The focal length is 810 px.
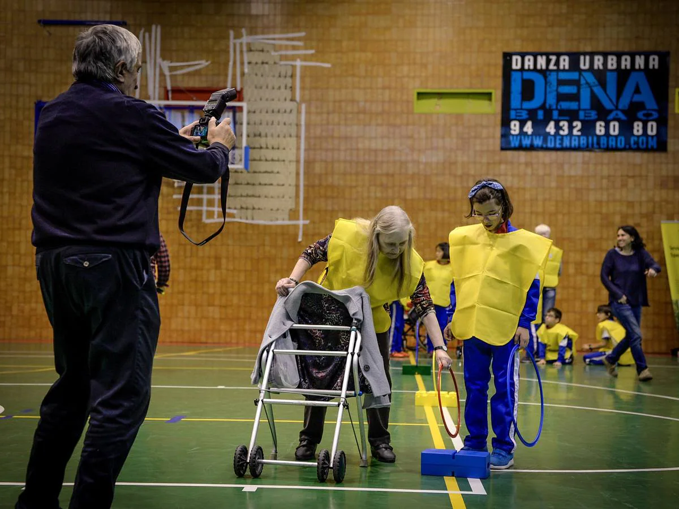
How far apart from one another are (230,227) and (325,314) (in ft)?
30.9

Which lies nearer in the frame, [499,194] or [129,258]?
[129,258]

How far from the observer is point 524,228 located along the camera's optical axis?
14103 mm

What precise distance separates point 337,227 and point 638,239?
22.4 feet

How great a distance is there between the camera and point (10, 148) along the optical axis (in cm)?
1419

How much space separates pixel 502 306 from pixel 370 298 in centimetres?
83

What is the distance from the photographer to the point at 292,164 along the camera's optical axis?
46.3ft

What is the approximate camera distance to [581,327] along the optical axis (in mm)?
13777

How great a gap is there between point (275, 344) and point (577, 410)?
372 cm

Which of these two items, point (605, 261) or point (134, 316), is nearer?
point (134, 316)

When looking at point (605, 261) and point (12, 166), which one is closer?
point (605, 261)

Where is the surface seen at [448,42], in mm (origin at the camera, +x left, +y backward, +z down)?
(-1895, -14029, -3677)

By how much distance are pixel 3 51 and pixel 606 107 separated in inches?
413

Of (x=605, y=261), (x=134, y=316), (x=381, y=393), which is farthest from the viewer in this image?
(x=605, y=261)

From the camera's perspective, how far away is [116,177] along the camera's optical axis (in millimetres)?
2804

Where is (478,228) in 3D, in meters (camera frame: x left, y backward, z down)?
(-0.91, -5.29, -0.17)

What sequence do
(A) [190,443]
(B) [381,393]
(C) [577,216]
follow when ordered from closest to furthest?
(B) [381,393] < (A) [190,443] < (C) [577,216]

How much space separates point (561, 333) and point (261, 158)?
229 inches

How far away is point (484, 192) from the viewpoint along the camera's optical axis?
508 centimetres

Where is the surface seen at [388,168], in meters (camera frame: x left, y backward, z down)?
(-0.85, -14.08, -1.50)

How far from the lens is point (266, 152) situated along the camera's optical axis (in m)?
14.1

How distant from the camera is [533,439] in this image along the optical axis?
19.6 feet

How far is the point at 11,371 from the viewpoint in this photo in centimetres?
954
